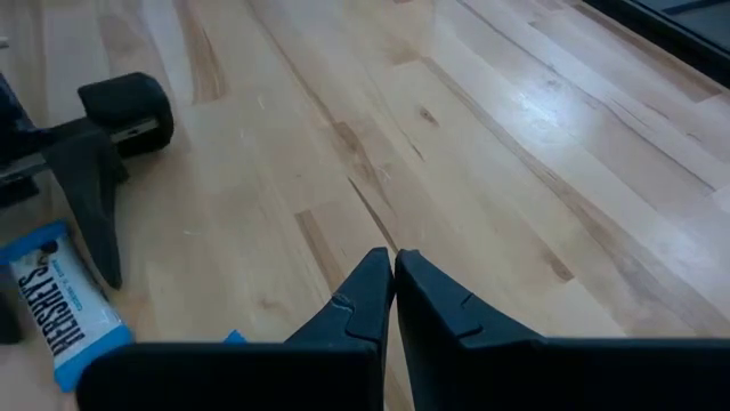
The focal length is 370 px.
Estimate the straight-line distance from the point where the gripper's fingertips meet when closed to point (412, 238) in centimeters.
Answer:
12.4

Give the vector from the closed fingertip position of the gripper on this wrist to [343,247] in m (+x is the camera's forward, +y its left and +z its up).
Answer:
(0.116, 0.022, -0.006)

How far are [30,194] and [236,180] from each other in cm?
12.2

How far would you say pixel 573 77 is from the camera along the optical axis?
0.341m

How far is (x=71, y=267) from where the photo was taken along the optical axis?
20.3 cm

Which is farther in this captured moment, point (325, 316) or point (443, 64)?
point (443, 64)

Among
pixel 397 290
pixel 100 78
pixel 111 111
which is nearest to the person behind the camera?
pixel 397 290

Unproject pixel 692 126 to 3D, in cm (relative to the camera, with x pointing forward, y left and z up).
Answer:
(30.8, -27.8, 6.8)

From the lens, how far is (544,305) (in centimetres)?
21.0

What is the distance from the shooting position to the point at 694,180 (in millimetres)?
272

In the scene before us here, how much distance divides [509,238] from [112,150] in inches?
9.79

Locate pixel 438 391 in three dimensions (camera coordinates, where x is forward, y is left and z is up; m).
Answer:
(0.069, -0.014, -0.034)

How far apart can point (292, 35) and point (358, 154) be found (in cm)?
16.9

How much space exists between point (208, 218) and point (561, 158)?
0.843 ft

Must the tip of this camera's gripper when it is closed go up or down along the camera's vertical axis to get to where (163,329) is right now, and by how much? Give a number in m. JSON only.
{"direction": "down", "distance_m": 0.046}

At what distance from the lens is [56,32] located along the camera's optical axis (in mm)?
344

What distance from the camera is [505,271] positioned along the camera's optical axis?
22.1cm

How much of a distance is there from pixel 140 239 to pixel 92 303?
0.143ft

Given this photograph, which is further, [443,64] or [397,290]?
[443,64]

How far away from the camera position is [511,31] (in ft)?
1.260

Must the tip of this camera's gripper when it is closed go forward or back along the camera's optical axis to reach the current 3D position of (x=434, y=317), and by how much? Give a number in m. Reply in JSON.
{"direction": "back", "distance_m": 0.040}

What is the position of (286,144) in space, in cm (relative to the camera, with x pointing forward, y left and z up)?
(27.3, 5.6, 4.6)

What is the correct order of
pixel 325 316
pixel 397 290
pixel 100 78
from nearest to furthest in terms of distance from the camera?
pixel 325 316 → pixel 397 290 → pixel 100 78

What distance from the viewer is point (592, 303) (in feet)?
0.695

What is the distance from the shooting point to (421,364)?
7.8 centimetres

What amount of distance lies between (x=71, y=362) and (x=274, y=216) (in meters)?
0.124

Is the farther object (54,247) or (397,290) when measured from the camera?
(54,247)
